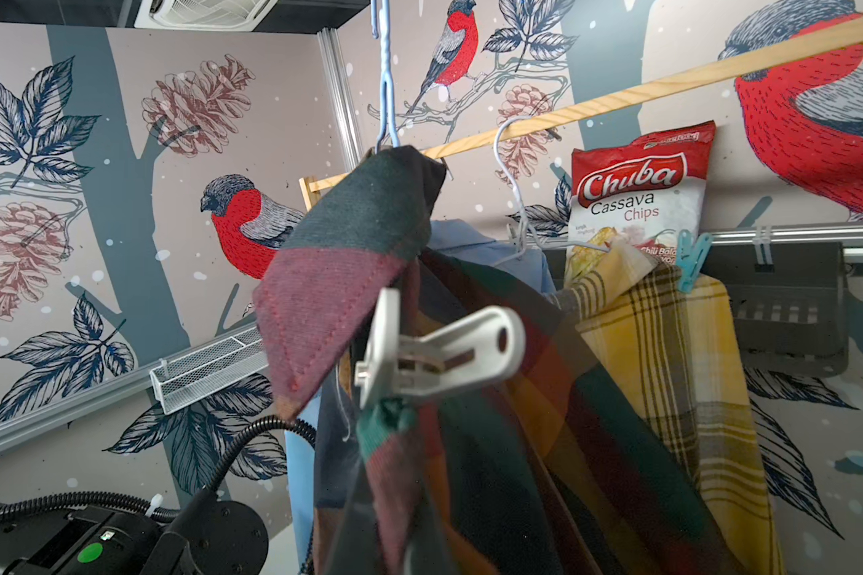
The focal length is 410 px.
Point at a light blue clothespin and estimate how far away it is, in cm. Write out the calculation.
Pixel: (692, 251)
Edges: (688, 292), (694, 240)
Span in pixels = √((694 − 688)² + (292 − 240)²) = 52 px
True span ≈ 4.6 cm
Distance from the camera = focal length × true span ÷ span in pixels = 410 × 4.6 ÷ 52 = 36.3 cm
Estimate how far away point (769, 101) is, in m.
0.489
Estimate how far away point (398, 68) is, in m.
0.893
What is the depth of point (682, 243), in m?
0.394
